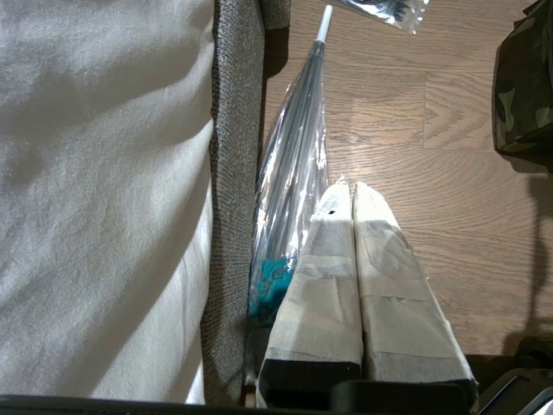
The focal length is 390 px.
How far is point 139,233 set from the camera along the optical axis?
0.197 metres

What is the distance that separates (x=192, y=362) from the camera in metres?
0.255

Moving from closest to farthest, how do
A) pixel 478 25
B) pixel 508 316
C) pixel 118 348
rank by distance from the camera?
pixel 118 348 < pixel 508 316 < pixel 478 25

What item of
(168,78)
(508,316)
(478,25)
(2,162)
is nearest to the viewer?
(2,162)

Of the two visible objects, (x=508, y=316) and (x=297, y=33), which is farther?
(x=297, y=33)

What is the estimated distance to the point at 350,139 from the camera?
2.097 feet

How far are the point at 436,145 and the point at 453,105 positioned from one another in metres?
0.075

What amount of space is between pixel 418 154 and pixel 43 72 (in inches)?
22.88

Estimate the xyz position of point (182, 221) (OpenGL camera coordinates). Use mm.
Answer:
(-57, -9, -248)

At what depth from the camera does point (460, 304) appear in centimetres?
59.1

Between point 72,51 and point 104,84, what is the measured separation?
21 mm

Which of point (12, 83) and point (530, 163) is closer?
point (12, 83)

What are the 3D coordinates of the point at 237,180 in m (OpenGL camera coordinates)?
(-0.039, 0.027, -0.401)

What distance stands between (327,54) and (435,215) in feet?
1.065

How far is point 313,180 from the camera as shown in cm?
61.6

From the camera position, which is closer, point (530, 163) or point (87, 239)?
point (87, 239)

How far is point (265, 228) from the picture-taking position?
0.575m

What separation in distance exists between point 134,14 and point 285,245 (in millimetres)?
407

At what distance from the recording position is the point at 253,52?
455 mm

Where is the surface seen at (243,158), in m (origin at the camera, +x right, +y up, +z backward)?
(-0.034, 0.052, -0.427)

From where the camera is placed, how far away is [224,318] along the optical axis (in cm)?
37.0

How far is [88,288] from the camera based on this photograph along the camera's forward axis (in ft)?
0.541
